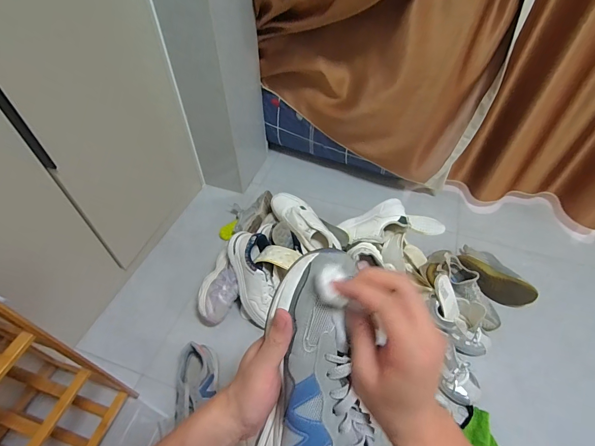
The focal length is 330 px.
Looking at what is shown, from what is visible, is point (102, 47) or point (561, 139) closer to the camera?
point (102, 47)

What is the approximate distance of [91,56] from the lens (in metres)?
0.728

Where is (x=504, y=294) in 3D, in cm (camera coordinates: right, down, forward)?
(64.6, 22.5, 102.4)

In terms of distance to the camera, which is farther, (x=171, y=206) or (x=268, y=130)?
(x=268, y=130)

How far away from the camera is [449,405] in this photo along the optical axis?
0.877 m

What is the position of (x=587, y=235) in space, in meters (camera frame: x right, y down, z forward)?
(1.136, 0.049, 1.277)

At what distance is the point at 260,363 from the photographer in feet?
0.981

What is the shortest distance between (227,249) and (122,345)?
0.429 m

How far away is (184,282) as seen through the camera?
1.116 m

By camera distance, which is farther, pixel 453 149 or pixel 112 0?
pixel 453 149

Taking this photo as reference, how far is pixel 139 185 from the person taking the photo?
3.537 ft

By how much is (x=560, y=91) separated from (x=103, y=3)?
1.216 meters

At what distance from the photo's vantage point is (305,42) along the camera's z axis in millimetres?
1067

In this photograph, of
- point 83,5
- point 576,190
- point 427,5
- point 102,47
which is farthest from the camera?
point 576,190

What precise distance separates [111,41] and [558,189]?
1.565 meters

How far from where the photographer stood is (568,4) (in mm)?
855

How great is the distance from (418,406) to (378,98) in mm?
980

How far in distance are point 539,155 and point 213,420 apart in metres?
1.397

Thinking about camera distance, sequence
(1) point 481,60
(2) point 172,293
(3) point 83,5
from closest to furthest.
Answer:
1. (3) point 83,5
2. (1) point 481,60
3. (2) point 172,293

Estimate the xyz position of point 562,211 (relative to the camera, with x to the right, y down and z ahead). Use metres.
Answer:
(1.053, -0.047, 1.300)

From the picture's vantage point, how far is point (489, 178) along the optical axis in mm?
1270

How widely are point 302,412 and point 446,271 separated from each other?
2.903 feet

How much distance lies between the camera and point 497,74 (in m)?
0.955
